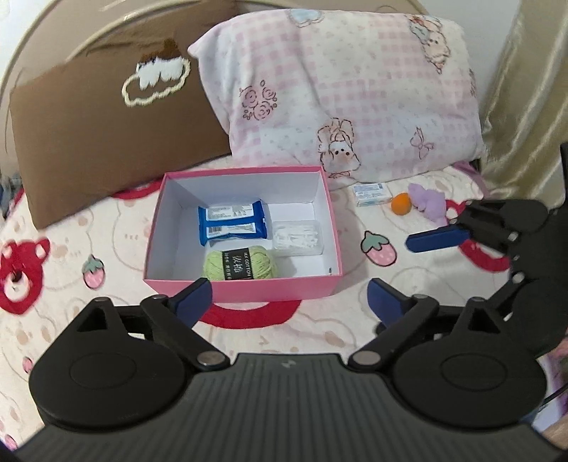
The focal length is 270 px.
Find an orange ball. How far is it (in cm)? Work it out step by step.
Position in the image: (401, 204)
Edges: (397, 194), (404, 215)
Span in the image = sqrt((404 - 397)^2 + (215 - 194)^2) = 22 px
True span ≈ 4.5 cm
Distance from the camera = focal length * true span / span in the image = 270 * 4.5 / 22 = 55.2 cm
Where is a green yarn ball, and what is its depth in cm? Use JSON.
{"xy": [241, 265], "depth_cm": 38.6}
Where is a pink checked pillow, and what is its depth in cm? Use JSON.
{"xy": [355, 89], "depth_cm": 46.7}
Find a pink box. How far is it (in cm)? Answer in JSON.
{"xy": [245, 286], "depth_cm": 35.4}
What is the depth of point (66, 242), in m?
0.461
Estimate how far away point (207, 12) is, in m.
0.380
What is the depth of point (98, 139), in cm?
43.9
